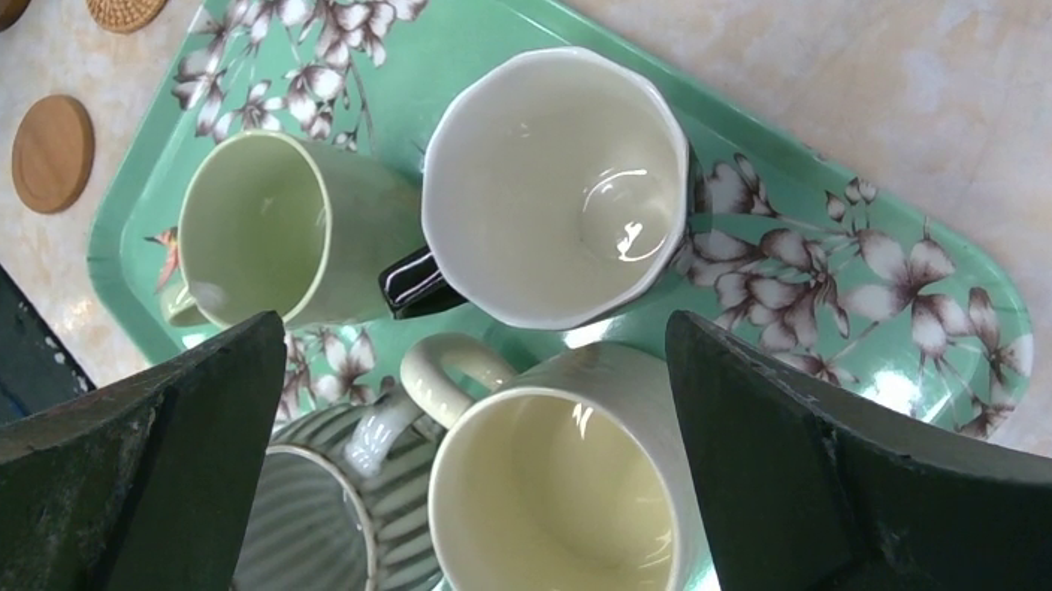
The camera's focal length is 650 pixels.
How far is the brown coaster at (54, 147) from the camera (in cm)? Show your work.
Actual span: about 8.8 cm
Edge pixels: (53, 96), (53, 212)
Span in pixels = 212 - 96 = 116 px
Distance from the camera = focal length * actual span / span in pixels = 650 * 8.8 / 116 = 49.3 cm
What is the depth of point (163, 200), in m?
0.428
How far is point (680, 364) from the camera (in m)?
0.140
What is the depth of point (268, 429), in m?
0.134
